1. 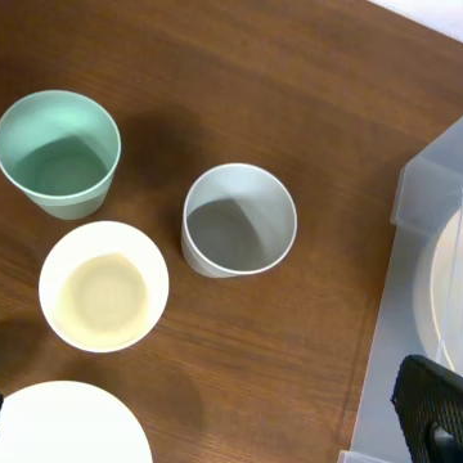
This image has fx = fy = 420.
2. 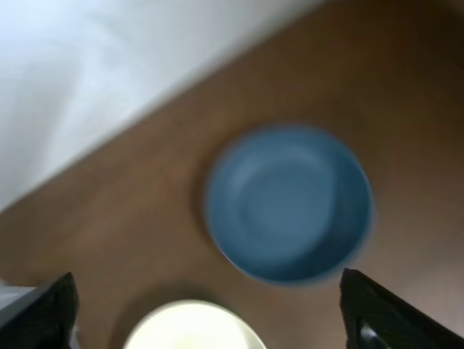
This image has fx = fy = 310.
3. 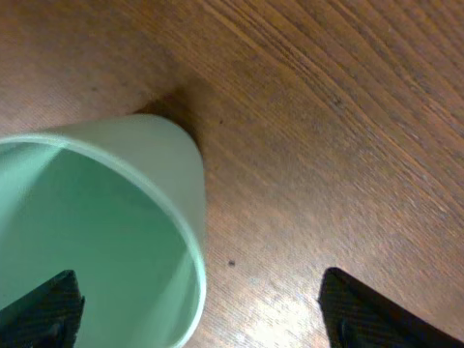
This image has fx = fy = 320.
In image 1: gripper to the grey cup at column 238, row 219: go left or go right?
right
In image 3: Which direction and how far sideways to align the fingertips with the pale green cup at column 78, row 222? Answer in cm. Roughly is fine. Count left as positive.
+6
